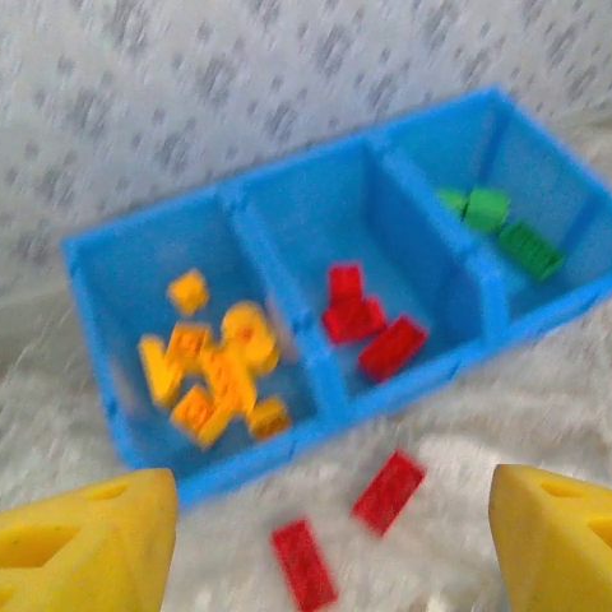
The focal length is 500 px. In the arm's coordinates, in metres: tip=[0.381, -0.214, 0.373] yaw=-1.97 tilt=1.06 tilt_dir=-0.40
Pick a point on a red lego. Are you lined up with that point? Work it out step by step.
Red lego: at (298, 555)
Where the gripper would land if lowered straight down: below the image
Offset right in the image ≈ -0.027 m
Offset up in the image ≈ 0.039 m
Image right, in the arm's axes = (cos(yaw), sin(yaw)) = (cos(-1.97), sin(-1.97)) = (-0.389, -0.921)
Image up, in the arm's axes = (-sin(yaw), cos(yaw)) = (0.921, -0.389)
Move = offset right * image right + offset up * image up = -0.027 * (-0.389, -0.921) + 0.039 * (0.921, -0.389) = (0.046, 0.010) m
Goal = tip + move = (0.381, -0.214) + (0.046, 0.010) = (0.427, -0.204) m
Length of the move = sqrt(0.046^2 + 0.010^2) = 0.047 m
Lined up (within 0.02 m)? 0.047 >= 0.02, so no
